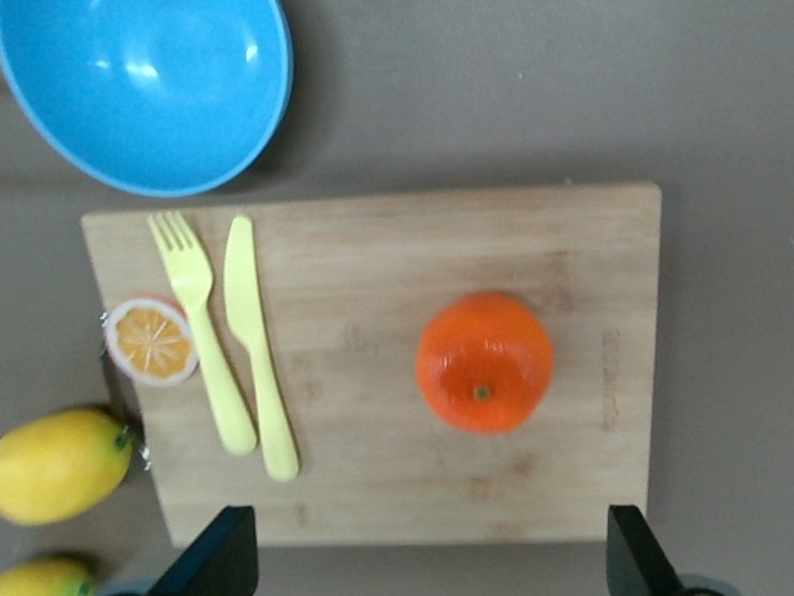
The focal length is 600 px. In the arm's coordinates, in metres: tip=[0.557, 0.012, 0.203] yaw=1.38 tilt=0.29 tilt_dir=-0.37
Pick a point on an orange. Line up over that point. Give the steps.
Orange: at (485, 359)
Spot straight below the gripper: (469, 278)
Offset right in the picture: about 0.010 m
Offset up in the picture: about -0.025 m
Picture right, in the arm's axes = (cos(yaw), sin(yaw)) = (cos(1.38), sin(1.38)) = (0.190, 0.982)
Picture up, in the arm's axes = (-sin(yaw), cos(yaw)) = (-0.982, 0.190)
Move = offset right * picture right + offset up * picture up = 0.010 * (0.190, 0.982) + (-0.025) * (-0.982, 0.190) = (0.026, 0.005) m
Goal = tip + move = (0.557, 0.012) + (0.026, 0.005) = (0.583, 0.017) m
Distance to move = sqrt(0.026^2 + 0.005^2) = 0.026 m
Lined up to begin with (within 0.02 m)? 0.026 >= 0.02, so no
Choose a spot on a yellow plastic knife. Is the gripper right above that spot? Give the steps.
Yellow plastic knife: at (242, 294)
Spot straight below the gripper: (469, 278)
Offset right in the picture: about -0.133 m
Offset up in the picture: about -0.007 m
Picture right, in the arm's axes = (cos(yaw), sin(yaw)) = (cos(1.38), sin(1.38)) = (0.190, 0.982)
Picture up, in the arm's axes = (-sin(yaw), cos(yaw)) = (-0.982, 0.190)
Move = offset right * picture right + offset up * picture up = -0.133 * (0.190, 0.982) + (-0.007) * (-0.982, 0.190) = (-0.018, -0.132) m
Goal = tip + move = (0.557, 0.012) + (-0.018, -0.132) = (0.539, -0.120) m
Distance to move = sqrt((-0.018)^2 + (-0.132)^2) = 0.133 m
Lined up (within 0.02 m)? 0.133 >= 0.02, so no
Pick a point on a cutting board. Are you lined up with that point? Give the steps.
Cutting board: at (359, 271)
Spot straight below the gripper: (469, 278)
Offset right in the picture: about -0.064 m
Offset up in the picture: about 0.005 m
Picture right, in the arm's axes = (cos(yaw), sin(yaw)) = (cos(1.38), sin(1.38)) = (0.190, 0.982)
Picture up, in the arm's axes = (-sin(yaw), cos(yaw)) = (-0.982, 0.190)
Move = offset right * picture right + offset up * picture up = -0.064 * (0.190, 0.982) + 0.005 * (-0.982, 0.190) = (-0.017, -0.062) m
Goal = tip + move = (0.557, 0.012) + (-0.017, -0.062) = (0.540, -0.050) m
Distance to move = sqrt((-0.017)^2 + (-0.062)^2) = 0.064 m
Lined up (within 0.02 m)? 0.064 >= 0.02, so no
